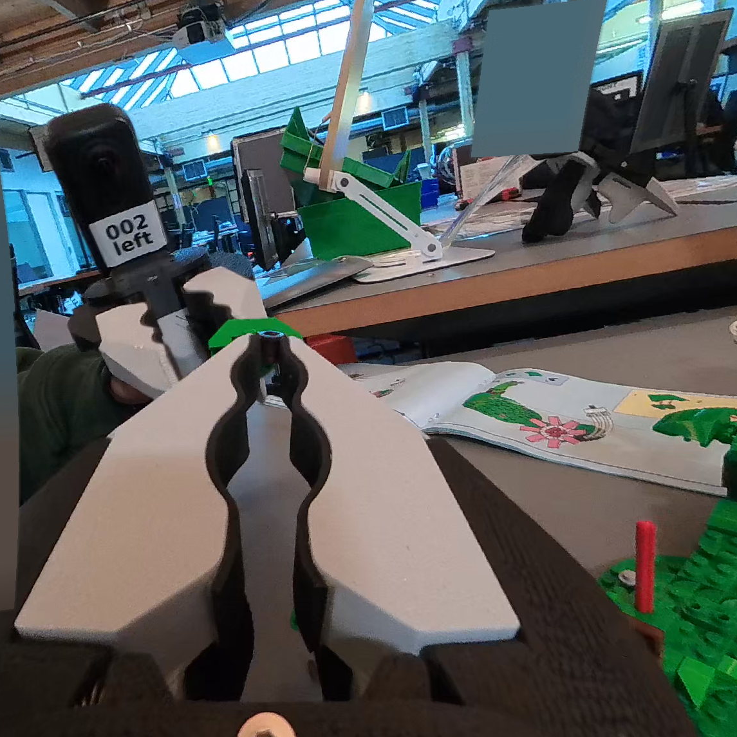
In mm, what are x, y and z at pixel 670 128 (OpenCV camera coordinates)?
(783, -645, 1628)

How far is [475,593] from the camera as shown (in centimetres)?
7.1

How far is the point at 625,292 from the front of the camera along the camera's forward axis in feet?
1.95

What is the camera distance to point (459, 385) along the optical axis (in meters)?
0.47

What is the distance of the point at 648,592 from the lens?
0.18m

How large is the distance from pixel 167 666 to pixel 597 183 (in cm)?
75.9

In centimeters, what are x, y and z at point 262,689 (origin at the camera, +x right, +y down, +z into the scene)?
(-4.6, 13.4, 20.5)

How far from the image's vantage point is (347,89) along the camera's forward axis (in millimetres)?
537

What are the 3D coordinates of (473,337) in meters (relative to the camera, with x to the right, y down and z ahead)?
(0.107, -0.032, 0.618)

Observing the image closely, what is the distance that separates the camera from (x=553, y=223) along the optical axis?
68.2 cm

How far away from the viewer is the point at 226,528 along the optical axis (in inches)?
2.92

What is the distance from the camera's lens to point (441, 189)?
233.9 centimetres

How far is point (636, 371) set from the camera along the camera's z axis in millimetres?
463
